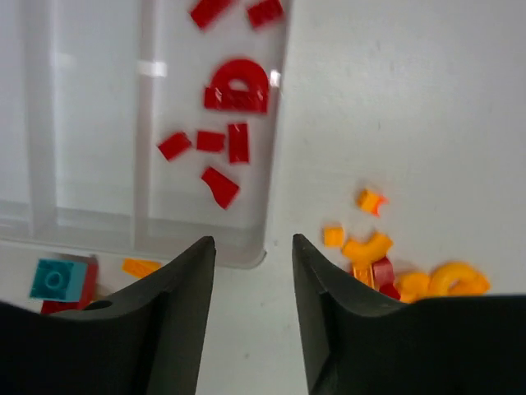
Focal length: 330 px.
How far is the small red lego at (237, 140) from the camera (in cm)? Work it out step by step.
Physical size: about 3.0 cm
Endpoints: (237, 124), (239, 162)
Size in the image = sqrt((239 - 237)^2 + (162 - 124)^2) = 38 px
Depth = focal length * physical size / size in the image = 330 * 3.0 / 38 = 26.1 cm
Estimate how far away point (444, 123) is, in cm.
25.7
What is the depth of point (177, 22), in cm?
24.0
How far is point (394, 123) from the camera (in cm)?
25.8
